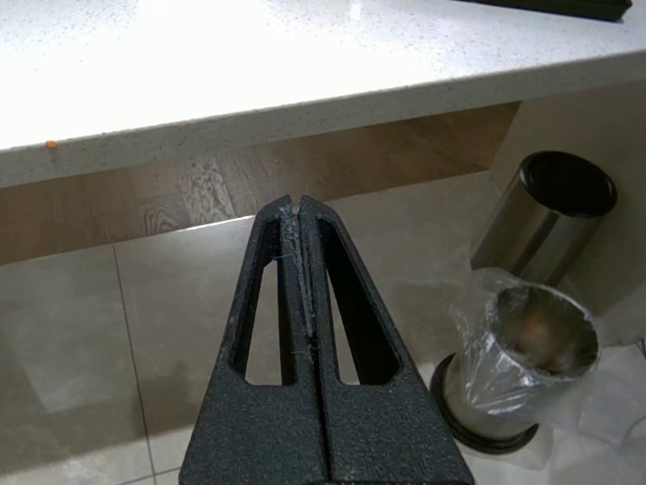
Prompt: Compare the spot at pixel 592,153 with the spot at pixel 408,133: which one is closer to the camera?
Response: That would be the spot at pixel 592,153.

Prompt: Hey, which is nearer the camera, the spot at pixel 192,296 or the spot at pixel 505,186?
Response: The spot at pixel 192,296.

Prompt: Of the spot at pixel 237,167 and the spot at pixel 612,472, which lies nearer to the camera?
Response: The closer one is the spot at pixel 612,472.

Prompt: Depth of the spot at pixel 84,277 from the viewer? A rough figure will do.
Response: It's 4 feet away.

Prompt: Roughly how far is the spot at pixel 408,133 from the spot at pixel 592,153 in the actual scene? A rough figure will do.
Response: Somewhere around 2 feet.

